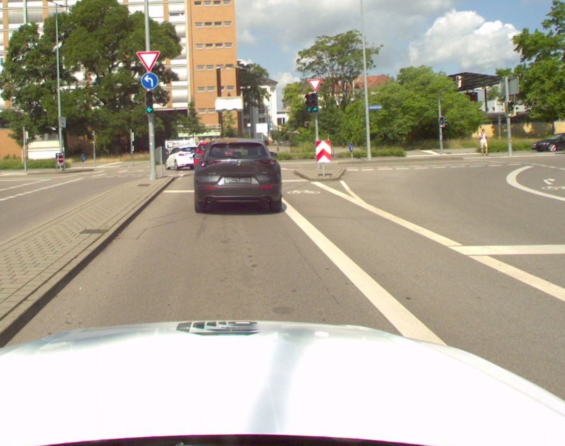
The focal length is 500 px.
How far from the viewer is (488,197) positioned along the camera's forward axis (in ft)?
41.5

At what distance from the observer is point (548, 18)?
178 feet

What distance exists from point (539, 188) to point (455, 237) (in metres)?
7.77

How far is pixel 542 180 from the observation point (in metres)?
16.4

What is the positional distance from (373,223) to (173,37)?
59046 millimetres

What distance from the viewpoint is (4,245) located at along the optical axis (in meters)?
6.41

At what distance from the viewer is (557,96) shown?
49145 millimetres

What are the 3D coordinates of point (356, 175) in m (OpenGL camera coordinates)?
(2.59, 1.76, -18.82)

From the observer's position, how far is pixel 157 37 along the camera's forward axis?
5570 cm

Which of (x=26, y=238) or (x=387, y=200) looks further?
(x=387, y=200)

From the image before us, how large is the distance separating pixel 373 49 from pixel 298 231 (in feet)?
227

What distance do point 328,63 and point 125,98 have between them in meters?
32.3

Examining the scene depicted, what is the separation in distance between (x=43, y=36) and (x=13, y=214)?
55662 mm

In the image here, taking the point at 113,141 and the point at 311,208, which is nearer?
the point at 311,208

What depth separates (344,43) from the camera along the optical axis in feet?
225

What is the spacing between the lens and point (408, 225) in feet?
29.5

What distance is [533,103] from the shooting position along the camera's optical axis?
2183 inches

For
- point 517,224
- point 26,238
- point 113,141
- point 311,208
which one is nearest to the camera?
point 26,238

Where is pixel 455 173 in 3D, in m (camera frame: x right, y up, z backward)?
(6.06, 1.87, -18.94)

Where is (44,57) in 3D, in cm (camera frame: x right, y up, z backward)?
(-2601, 1749, -4883)

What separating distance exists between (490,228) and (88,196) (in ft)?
31.9

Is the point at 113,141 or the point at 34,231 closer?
the point at 34,231

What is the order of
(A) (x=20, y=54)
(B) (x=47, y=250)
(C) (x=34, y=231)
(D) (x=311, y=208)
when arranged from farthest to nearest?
(A) (x=20, y=54)
(D) (x=311, y=208)
(C) (x=34, y=231)
(B) (x=47, y=250)
